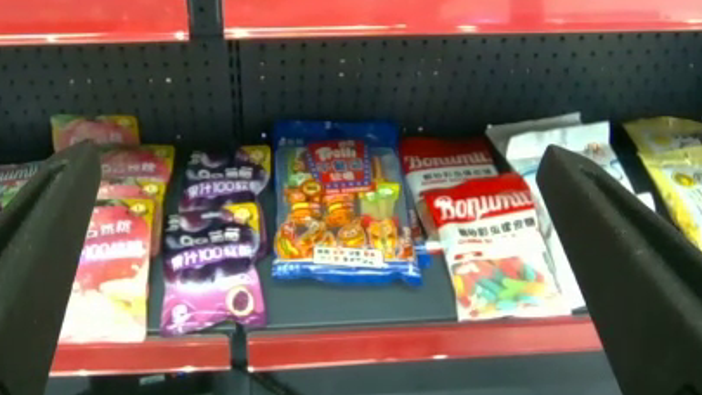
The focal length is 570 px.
Is the width of the blue-edged candy bag @ (344, 233) above 0.2 metres? Yes or no? Answer: No
Say the depth of the blue-edged candy bag @ (344, 233). Answer: Roughly 0.631 metres
